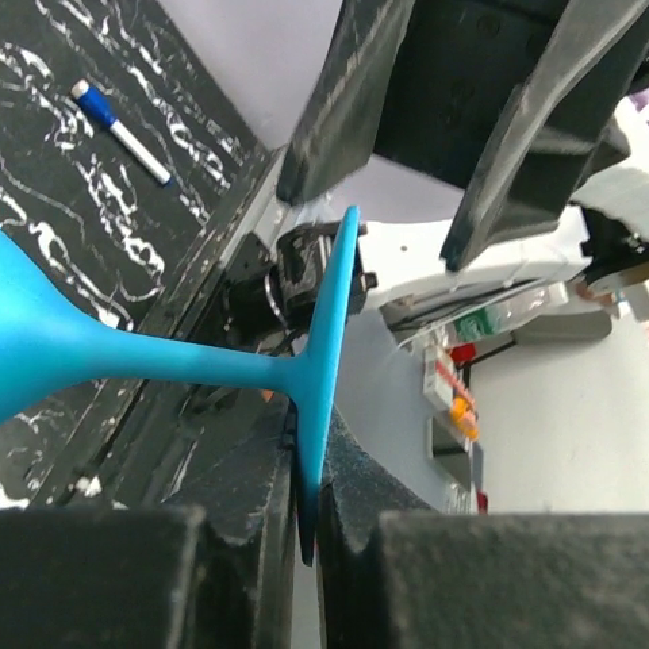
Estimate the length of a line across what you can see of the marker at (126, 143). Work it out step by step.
Real size: about 10.7 cm
Edges: (76, 84), (162, 184)
Size in pixels = sqrt((162 - 76)^2 + (184 - 84)^2) = 132 px
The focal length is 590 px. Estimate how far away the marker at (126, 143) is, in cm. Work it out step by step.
Depth = focal length * real size / size in pixels = 590 * 10.7 / 132 = 47.8 cm
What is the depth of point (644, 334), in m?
2.779
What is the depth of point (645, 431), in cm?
250.0
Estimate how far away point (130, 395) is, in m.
0.453
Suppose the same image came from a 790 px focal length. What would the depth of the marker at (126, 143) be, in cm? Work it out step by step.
Depth = focal length * real size / size in pixels = 790 * 10.7 / 132 = 64.0 cm
